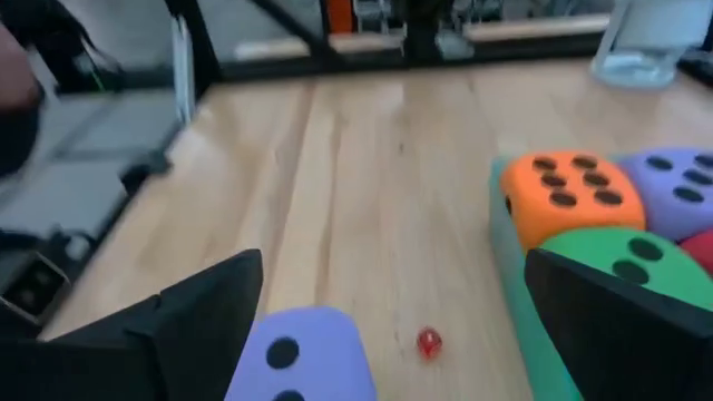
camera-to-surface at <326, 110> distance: 20 inches.
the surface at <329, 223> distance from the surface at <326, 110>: 9 inches.
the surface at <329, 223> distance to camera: 14 inches.
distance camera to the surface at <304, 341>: 7 inches.
